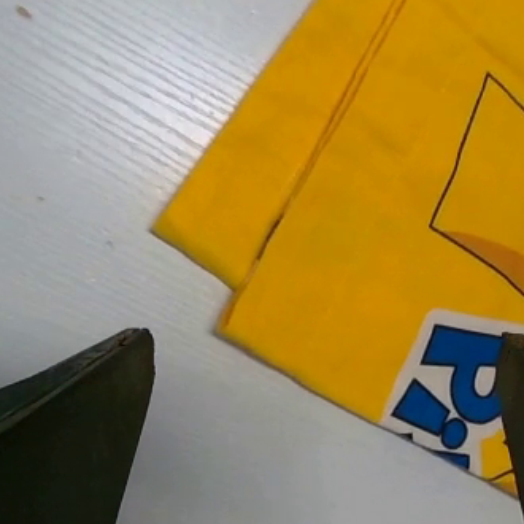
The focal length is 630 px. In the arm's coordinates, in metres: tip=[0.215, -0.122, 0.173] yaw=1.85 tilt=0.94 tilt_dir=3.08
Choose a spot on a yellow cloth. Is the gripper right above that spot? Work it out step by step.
Yellow cloth: pixel (502, 134)
Where the gripper would land: (194, 304)
Error right in the picture ≈ 0.170 m
Error up in the picture ≈ 0.093 m
Picture right, in the arm's axes = (cos(yaw), sin(yaw)) = (cos(1.85), sin(1.85)) = (-0.276, 0.961)
Picture up, in the arm's axes = (-sin(yaw), cos(yaw)) = (-0.961, -0.276)
Move = error right × picture right + error up × picture up = 0.170 × (-0.276, 0.961) + 0.093 × (-0.961, -0.276) = (-0.136, 0.138) m
New position = tip + move = (0.215, -0.122) + (-0.136, 0.138) = (0.079, 0.016) m
Length of the move = √((-0.136)² + 0.138²) = 0.194 m
Lined up (within 0.02 m)? 0.194 ≥ 0.02, so no
